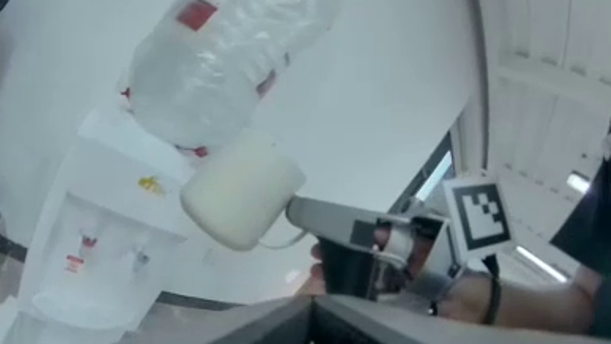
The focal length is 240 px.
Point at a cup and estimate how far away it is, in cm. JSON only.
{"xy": [240, 190], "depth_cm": 18.9}
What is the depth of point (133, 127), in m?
0.37
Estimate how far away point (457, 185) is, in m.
0.17
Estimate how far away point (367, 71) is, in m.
1.10
